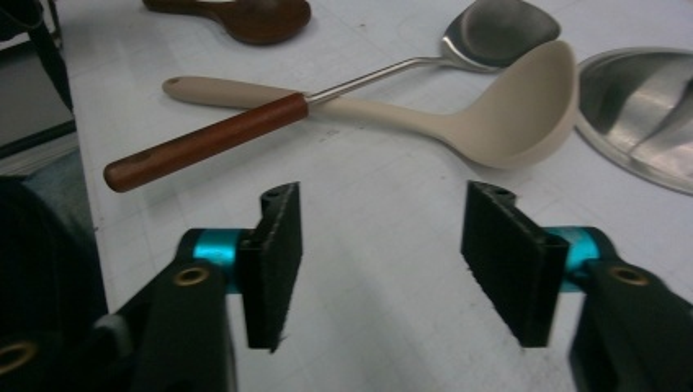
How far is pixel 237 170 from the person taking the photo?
0.238 meters

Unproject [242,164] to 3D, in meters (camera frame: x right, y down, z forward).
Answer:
(-0.071, -0.021, 0.241)

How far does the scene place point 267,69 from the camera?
0.307m

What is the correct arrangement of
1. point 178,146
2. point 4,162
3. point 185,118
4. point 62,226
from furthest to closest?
point 4,162
point 62,226
point 185,118
point 178,146

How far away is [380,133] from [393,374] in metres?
0.153

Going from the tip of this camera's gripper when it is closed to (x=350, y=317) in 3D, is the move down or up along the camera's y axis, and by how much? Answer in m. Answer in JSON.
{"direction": "down", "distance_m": 0.054}

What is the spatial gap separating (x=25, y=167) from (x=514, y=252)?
1630 mm

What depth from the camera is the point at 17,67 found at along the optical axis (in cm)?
161.0

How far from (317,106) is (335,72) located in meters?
0.064

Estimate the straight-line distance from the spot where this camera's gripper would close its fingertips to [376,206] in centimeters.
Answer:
9.9

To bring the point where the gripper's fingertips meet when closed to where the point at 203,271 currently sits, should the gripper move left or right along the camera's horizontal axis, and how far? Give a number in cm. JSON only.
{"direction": "left", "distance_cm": 3.6}

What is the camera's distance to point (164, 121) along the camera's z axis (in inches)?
10.87

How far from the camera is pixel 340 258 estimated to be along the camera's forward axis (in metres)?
0.193

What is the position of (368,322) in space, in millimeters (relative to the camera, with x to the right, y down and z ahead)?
(10, 62, 172)

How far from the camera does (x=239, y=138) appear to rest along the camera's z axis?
0.715 feet

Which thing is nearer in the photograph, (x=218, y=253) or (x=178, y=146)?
(x=218, y=253)

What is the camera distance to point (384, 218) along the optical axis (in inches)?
8.12

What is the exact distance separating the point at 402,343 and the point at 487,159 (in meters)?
0.110

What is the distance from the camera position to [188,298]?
0.061 metres

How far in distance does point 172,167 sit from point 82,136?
0.418 ft

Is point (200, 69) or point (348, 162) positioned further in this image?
point (200, 69)

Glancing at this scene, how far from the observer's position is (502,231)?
86 millimetres

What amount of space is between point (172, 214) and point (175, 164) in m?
0.034

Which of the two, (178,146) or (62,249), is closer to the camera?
(178,146)

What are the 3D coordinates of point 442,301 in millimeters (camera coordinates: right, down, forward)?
(47, 52, 175)

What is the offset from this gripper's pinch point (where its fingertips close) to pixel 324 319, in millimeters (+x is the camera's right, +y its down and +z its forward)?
(-20, 55, 62)

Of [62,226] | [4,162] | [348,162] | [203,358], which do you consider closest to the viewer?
[203,358]
